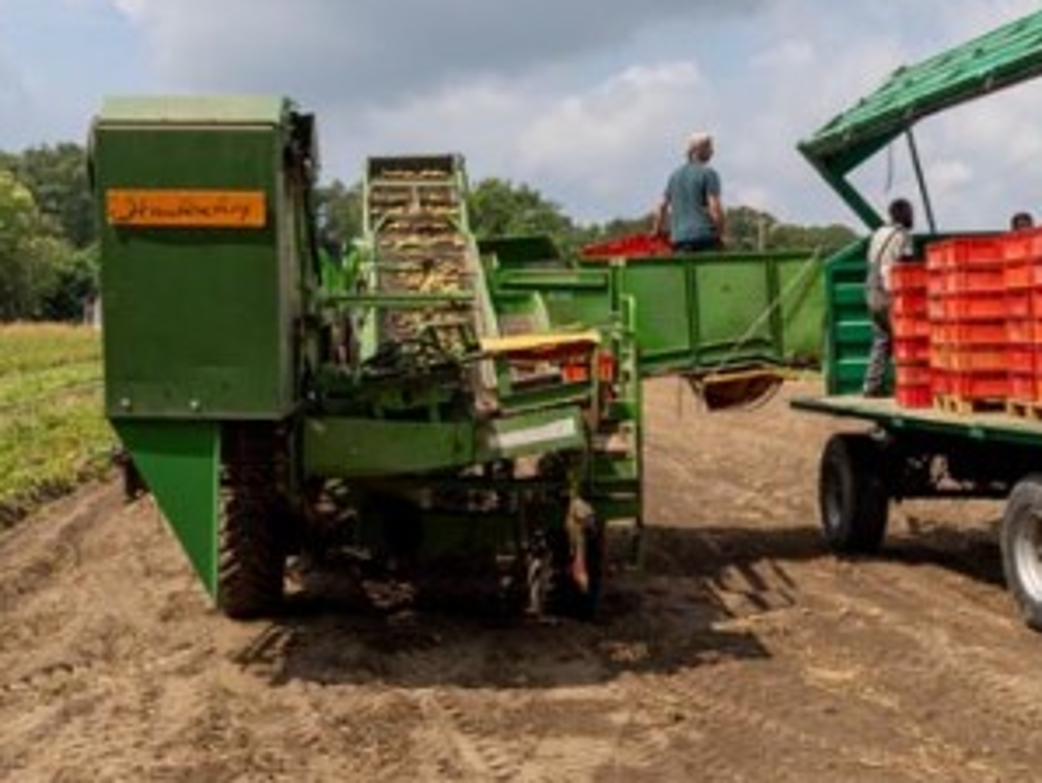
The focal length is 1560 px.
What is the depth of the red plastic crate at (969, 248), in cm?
901.2
